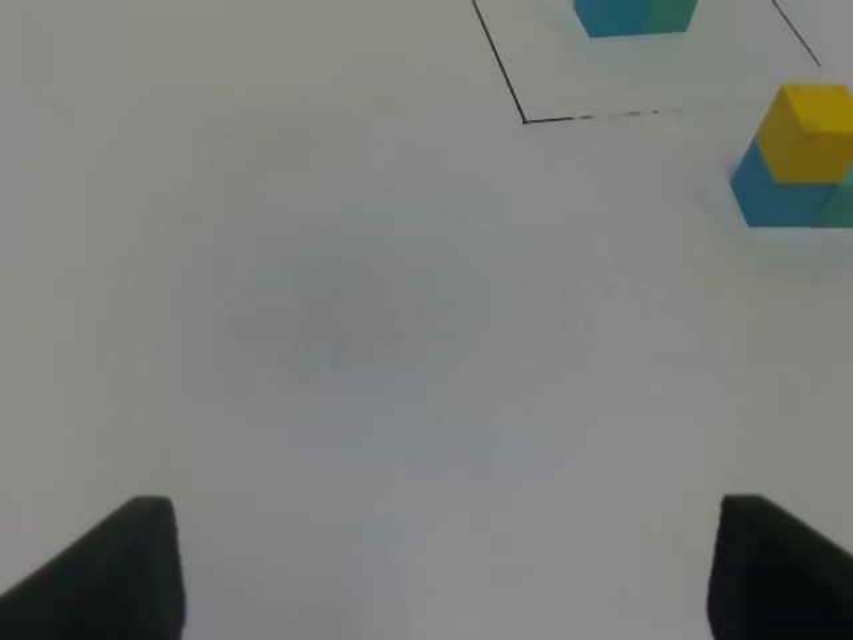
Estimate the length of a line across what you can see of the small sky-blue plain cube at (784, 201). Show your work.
Real span ≈ 5.6 cm
Edge pixels: (734, 173), (816, 219)
Span in pixels = √((816 − 734)² + (219 − 173)²) = 94 px
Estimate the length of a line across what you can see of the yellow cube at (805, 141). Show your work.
Real span ≈ 5.4 cm
Edge pixels: (805, 86), (805, 182)
Span in pixels = 182 − 86 = 96 px
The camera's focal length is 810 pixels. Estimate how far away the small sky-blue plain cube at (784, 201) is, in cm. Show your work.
Depth = focal length × real span / span in pixels = 810 × 5.6 / 94 = 48.3 cm
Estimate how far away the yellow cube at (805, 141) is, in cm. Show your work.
Depth = focal length × real span / span in pixels = 810 × 5.4 / 96 = 45.6 cm
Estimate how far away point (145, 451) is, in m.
0.370
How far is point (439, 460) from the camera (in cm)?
38.3
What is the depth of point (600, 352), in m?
0.433
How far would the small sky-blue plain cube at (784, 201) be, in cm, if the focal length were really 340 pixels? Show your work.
Depth = focal length × real span / span in pixels = 340 × 5.6 / 94 = 20.3 cm
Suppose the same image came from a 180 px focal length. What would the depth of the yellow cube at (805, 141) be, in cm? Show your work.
Depth = focal length × real span / span in pixels = 180 × 5.4 / 96 = 10.1 cm
